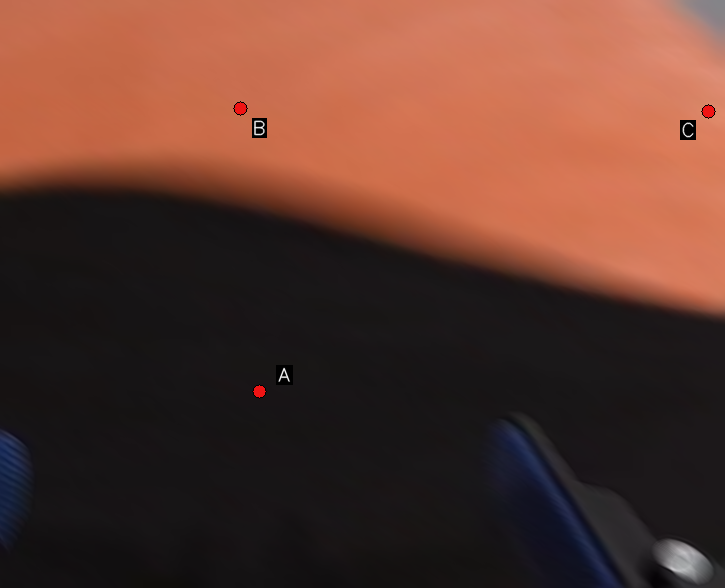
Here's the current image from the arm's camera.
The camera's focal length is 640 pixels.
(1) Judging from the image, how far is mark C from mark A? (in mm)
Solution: 597
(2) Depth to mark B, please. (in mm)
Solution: 426
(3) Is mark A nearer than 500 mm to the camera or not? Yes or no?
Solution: Yes
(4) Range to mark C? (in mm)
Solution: 605
